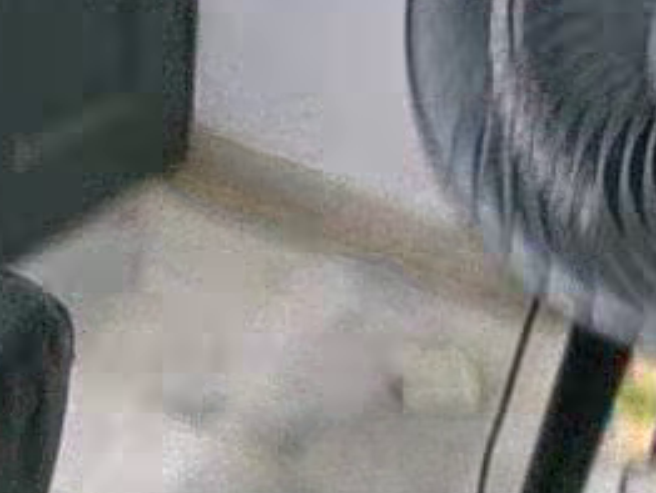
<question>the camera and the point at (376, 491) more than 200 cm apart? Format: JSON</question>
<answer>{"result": false}</answer>
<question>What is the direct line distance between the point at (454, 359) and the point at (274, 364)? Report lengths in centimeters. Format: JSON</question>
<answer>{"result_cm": 21.6}</answer>
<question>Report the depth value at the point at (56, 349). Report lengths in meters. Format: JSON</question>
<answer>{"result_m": 0.097}</answer>
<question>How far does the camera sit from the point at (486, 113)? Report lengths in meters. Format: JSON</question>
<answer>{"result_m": 0.429}</answer>
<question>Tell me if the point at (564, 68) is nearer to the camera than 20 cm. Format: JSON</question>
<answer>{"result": false}</answer>
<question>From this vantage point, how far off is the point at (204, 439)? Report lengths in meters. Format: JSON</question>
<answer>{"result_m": 1.071}</answer>
